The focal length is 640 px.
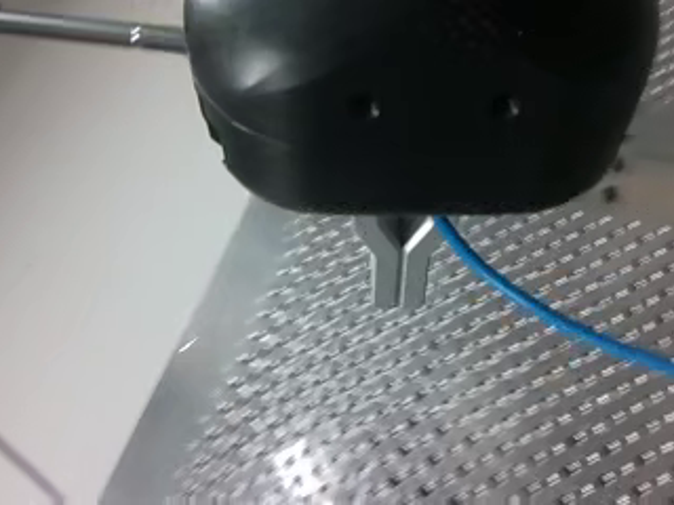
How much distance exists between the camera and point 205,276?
1.733 feet

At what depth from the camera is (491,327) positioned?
447mm

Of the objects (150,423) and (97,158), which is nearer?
(150,423)

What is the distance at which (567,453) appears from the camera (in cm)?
39.1

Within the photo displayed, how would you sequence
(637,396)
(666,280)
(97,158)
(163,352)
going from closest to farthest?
(637,396)
(666,280)
(163,352)
(97,158)

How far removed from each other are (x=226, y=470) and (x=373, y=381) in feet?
0.382

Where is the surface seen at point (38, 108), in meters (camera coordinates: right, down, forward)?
(-0.324, -0.156, 0.710)

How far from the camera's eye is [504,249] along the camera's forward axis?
0.478 meters

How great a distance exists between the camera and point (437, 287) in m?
0.472

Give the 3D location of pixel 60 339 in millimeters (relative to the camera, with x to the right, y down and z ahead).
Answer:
(-225, 71, 525)

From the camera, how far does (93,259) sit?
22.27 inches

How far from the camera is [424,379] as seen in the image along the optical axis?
0.436 m

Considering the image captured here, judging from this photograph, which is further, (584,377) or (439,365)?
(439,365)

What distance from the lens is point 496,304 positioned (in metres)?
0.455

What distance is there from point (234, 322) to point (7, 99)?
432 millimetres

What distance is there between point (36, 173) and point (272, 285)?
0.308 meters

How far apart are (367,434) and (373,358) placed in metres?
0.054
